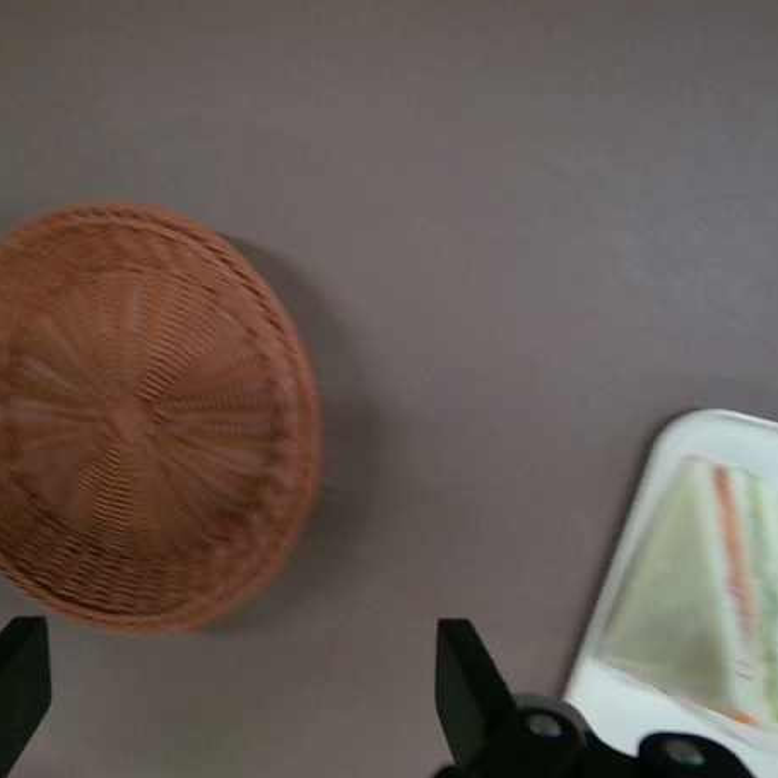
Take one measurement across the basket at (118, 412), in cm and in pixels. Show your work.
Actual size ≈ 28.7 cm
Edge pixels: (125, 204), (125, 630)
Apparent size = 630 - 204 = 426 px
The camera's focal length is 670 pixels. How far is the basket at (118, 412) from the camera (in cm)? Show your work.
Distance from the camera = focal length * actual size / apparent size = 670 * 28.7 / 426 = 45.1 cm
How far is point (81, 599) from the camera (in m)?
0.475
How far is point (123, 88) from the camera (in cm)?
46.7
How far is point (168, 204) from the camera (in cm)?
47.0
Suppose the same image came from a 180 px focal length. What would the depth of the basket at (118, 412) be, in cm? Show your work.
Distance from the camera = focal length * actual size / apparent size = 180 * 28.7 / 426 = 12.1 cm
